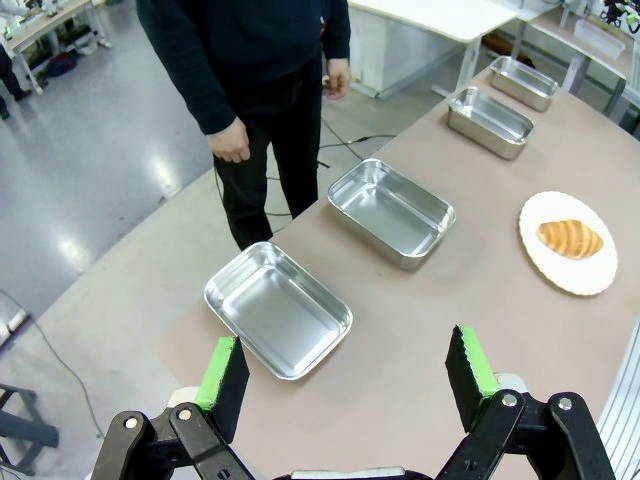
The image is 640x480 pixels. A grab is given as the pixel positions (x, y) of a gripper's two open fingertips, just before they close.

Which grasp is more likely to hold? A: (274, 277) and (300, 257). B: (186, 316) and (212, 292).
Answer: A

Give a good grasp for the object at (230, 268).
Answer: [[299, 302], [329, 278]]

